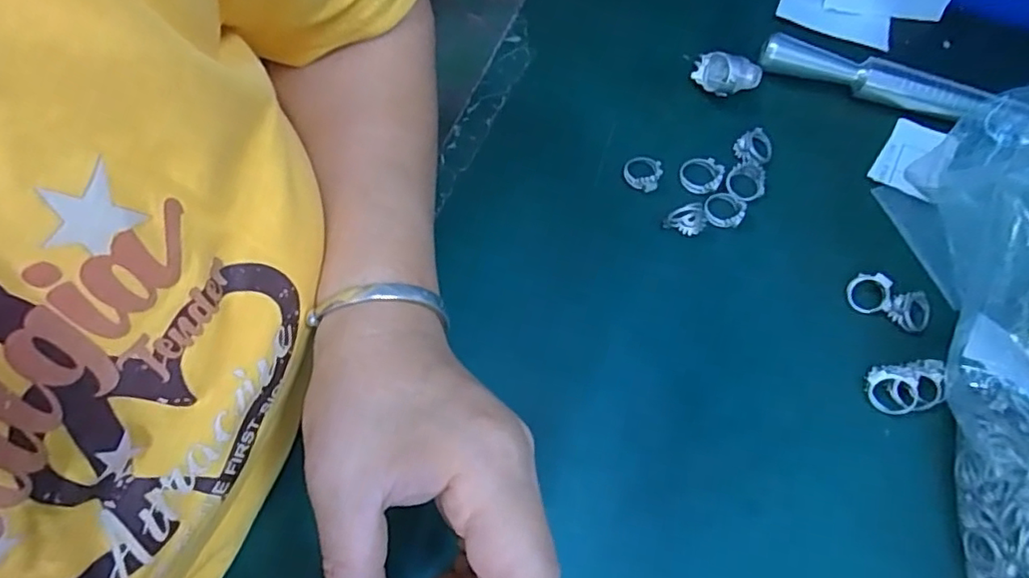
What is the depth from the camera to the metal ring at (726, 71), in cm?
34.5
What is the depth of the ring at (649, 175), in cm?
33.0
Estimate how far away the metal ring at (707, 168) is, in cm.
32.7
